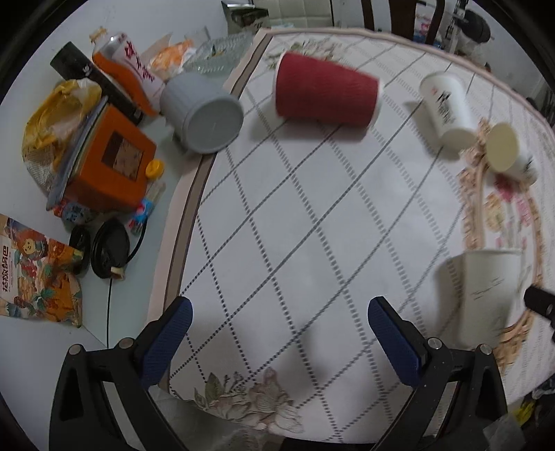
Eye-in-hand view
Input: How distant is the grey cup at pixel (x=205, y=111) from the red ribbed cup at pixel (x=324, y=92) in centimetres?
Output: 12.4 cm
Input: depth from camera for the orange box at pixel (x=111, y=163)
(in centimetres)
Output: 19.7 cm
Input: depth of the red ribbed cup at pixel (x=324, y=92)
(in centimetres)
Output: 17.3 cm
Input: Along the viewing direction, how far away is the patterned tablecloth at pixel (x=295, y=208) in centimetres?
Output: 21.2 cm
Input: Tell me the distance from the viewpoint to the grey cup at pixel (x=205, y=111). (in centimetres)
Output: 18.6 cm
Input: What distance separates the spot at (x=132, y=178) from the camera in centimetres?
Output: 23.7 cm
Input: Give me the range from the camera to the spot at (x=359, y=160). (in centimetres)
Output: 21.1 cm
